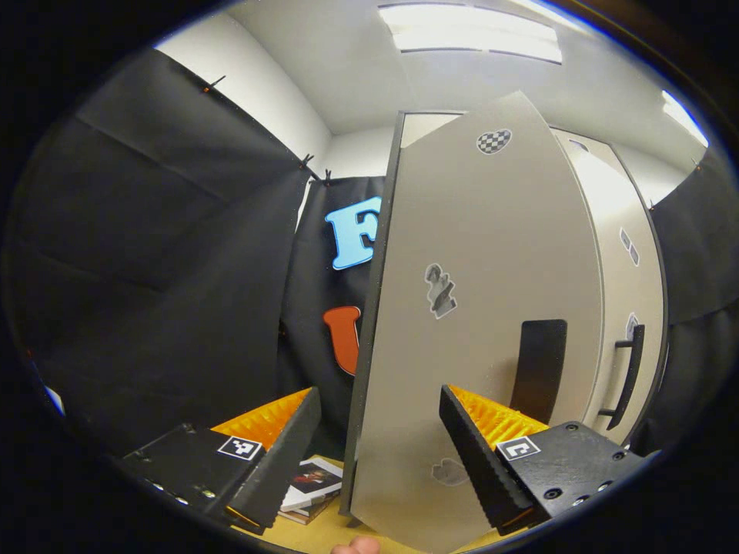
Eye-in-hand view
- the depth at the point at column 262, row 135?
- Approx. 73.0 centimeters.
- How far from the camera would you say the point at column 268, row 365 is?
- Approx. 80.8 centimeters.
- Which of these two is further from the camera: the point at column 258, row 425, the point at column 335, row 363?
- The point at column 335, row 363.
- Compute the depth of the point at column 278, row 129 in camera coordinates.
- Approx. 131.1 centimeters.
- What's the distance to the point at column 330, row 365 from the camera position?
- Approx. 85.7 centimeters.
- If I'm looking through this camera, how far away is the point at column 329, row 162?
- Approx. 184.4 centimeters.
